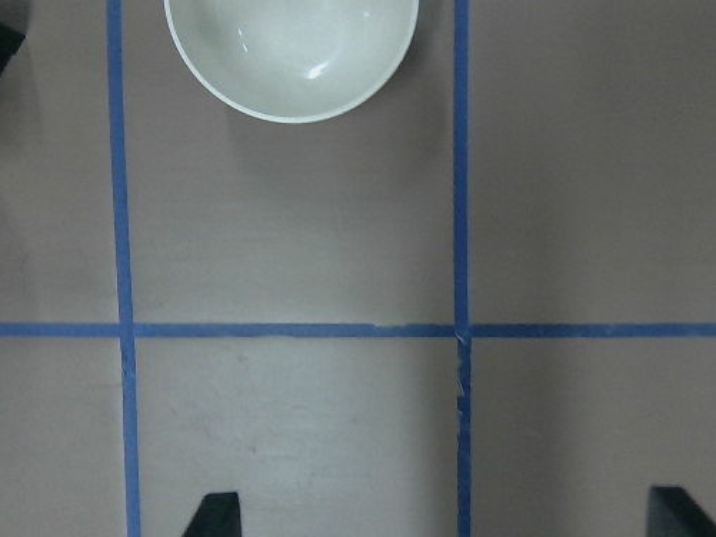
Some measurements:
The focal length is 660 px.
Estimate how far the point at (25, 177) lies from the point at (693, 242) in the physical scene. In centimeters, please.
47.3
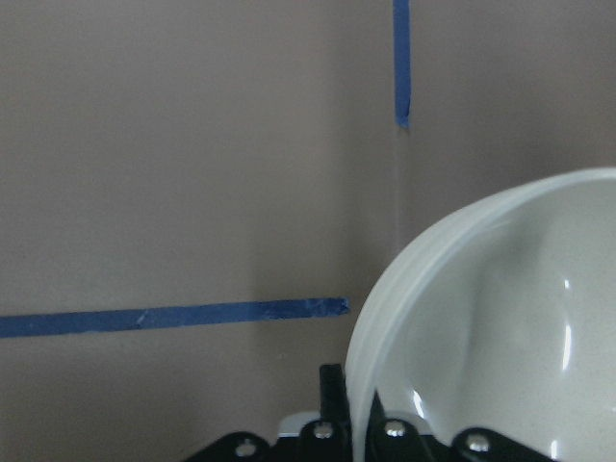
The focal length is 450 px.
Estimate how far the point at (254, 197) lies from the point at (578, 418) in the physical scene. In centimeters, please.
17.6
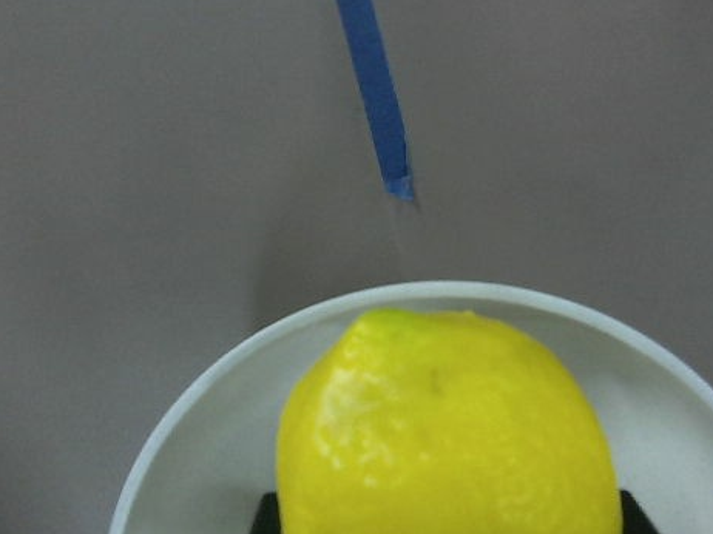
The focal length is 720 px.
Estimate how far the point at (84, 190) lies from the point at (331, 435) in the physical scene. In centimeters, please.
13.8
